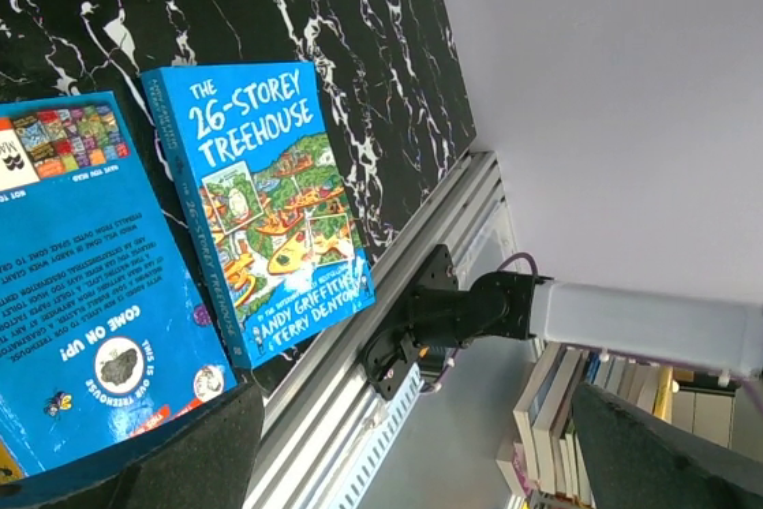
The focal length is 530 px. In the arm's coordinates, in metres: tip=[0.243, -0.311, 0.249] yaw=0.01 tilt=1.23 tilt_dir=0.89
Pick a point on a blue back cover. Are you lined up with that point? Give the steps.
Blue back cover: at (105, 350)
Going straight down, the gripper lands at: (58, 348)
Gap right in the image ≈ 0.025 m
Gap up in the image ≈ -0.003 m
Image right, in the arm's axes = (cos(yaw), sin(yaw)) = (cos(0.01), sin(0.01)) = (1.000, 0.010)
Image up, in the arm's axes = (-sin(yaw), cos(yaw)) = (-0.010, 1.000)
Move = gap right · image right + gap up · image up = 0.025 · (1.000, 0.010) + (-0.003) · (-0.010, 1.000) = (0.025, -0.003) m
New position = tip + move = (0.243, -0.311) + (0.025, -0.003) = (0.268, -0.314) m
Distance to move = √(0.025² + (-0.003)²) = 0.025 m
Lined up (within 0.02 m)? 0.025 ≥ 0.02, so no
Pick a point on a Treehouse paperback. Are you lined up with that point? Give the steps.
Treehouse paperback: at (242, 131)
Going straight down, the gripper lands at: (58, 348)
Gap right in the image ≈ 0.124 m
Gap up in the image ≈ 0.134 m
Image right, in the arm's axes = (cos(yaw), sin(yaw)) = (cos(0.01), sin(0.01)) = (1.000, 0.010)
Image up, in the arm's axes = (-sin(yaw), cos(yaw)) = (-0.010, 1.000)
Move = gap right · image right + gap up · image up = 0.124 · (1.000, 0.010) + 0.134 · (-0.010, 1.000) = (0.123, 0.135) m
New position = tip + move = (0.243, -0.311) + (0.123, 0.135) = (0.366, -0.176) m
Distance to move = √(0.123² + 0.135²) = 0.183 m
Lined up (within 0.02 m)? 0.183 ≥ 0.02, so no
